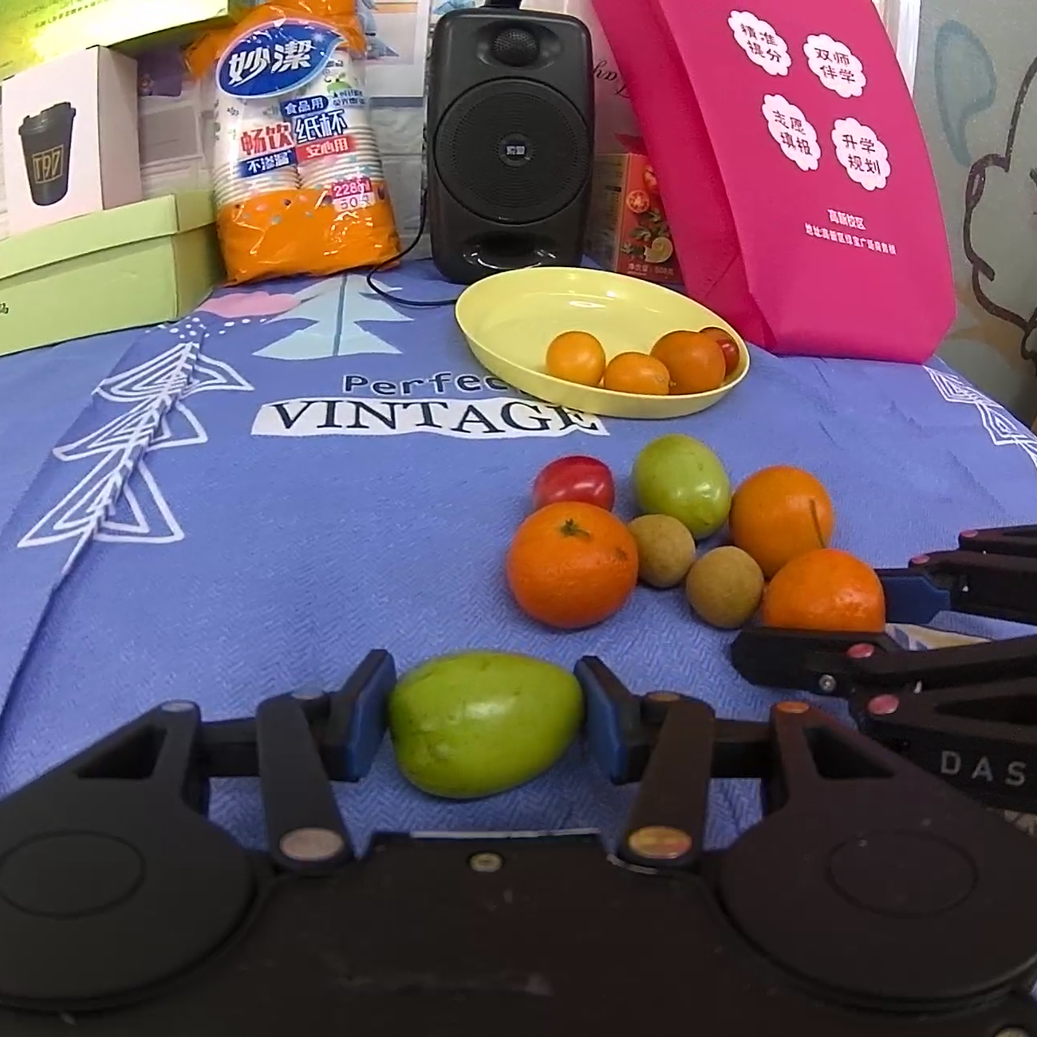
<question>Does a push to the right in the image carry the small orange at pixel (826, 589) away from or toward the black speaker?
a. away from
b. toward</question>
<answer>a</answer>
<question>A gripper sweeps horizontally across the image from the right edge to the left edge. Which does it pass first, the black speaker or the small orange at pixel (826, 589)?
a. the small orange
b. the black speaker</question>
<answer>a</answer>
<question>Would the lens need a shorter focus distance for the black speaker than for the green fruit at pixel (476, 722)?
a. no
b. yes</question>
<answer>a</answer>
